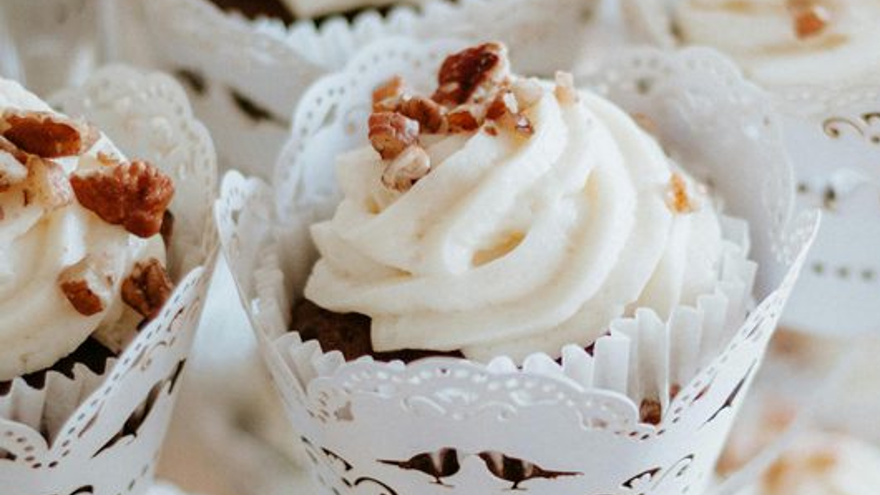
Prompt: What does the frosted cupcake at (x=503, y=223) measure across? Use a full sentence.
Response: The span of the frosted cupcake at (x=503, y=223) from edge to edge is 2 in.

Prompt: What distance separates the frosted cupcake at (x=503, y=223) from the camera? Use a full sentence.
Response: Relative to the camera, the frosted cupcake at (x=503, y=223) sits at a depth of 14 in.

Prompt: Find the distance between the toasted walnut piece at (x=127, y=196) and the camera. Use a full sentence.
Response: In camera coordinates, the toasted walnut piece at (x=127, y=196) has a depth of 14 in.

